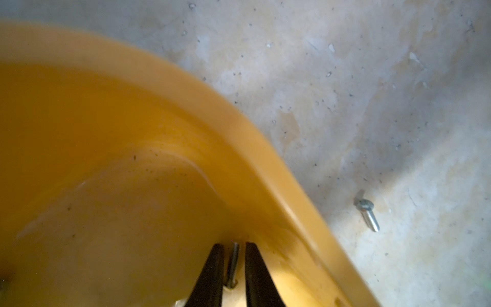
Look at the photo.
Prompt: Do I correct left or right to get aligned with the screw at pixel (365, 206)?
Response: right

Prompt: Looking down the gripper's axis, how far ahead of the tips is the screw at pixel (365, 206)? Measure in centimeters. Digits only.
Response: 1.5

